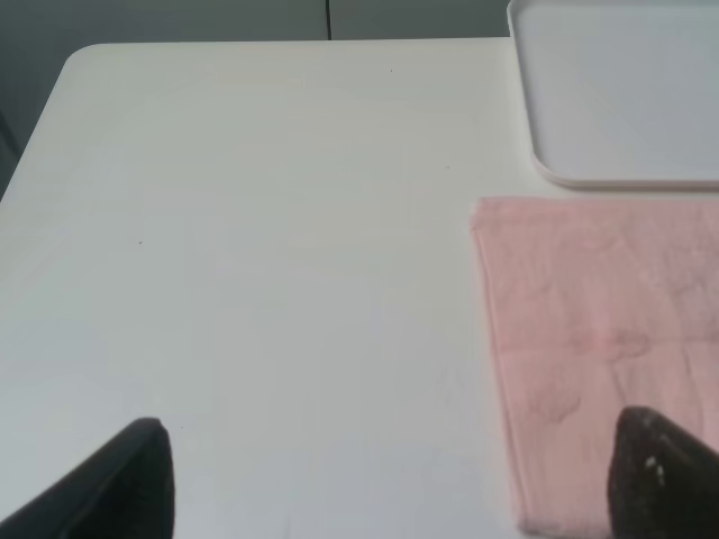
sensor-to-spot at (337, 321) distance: 0.44 m
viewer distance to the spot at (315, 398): 0.40 m
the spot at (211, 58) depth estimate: 0.62 m
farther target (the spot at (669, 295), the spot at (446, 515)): The spot at (669, 295)
